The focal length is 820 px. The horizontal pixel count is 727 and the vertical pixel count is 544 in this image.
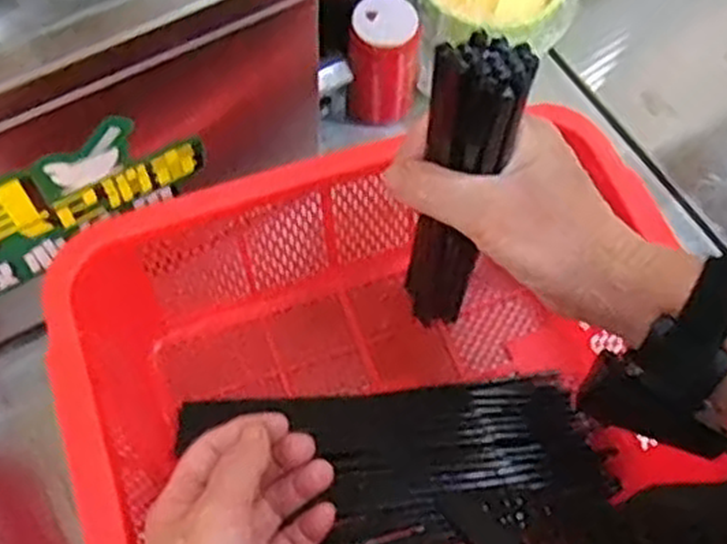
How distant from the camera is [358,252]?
0.548 metres

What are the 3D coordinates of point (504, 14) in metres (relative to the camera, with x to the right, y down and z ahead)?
(0.106, -0.193, 0.620)

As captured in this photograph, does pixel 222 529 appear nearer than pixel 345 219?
Yes

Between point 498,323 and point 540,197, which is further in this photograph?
point 498,323

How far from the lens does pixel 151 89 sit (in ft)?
1.452

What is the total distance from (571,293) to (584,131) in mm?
164

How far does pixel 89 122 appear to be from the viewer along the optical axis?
1.397 ft

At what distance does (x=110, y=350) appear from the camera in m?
0.462

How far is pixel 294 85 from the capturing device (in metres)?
0.473

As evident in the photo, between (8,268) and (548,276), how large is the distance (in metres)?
0.299

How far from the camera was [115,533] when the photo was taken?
389 millimetres

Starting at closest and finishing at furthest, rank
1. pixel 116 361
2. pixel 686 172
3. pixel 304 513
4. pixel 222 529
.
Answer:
pixel 222 529 → pixel 304 513 → pixel 116 361 → pixel 686 172

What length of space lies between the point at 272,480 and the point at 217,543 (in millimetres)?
82

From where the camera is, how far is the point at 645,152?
61.8 centimetres

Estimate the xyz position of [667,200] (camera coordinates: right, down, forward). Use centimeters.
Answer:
(22.0, -5.2, 59.9)

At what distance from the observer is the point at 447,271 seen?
0.510 meters

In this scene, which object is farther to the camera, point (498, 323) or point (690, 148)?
point (690, 148)

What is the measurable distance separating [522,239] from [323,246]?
201 millimetres

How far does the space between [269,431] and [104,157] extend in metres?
0.165

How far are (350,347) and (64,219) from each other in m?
0.193

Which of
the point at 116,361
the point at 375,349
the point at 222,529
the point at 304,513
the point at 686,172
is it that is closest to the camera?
the point at 222,529

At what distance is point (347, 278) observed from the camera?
0.549m

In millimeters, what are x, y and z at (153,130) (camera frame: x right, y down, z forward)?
(-119, -80, 463)
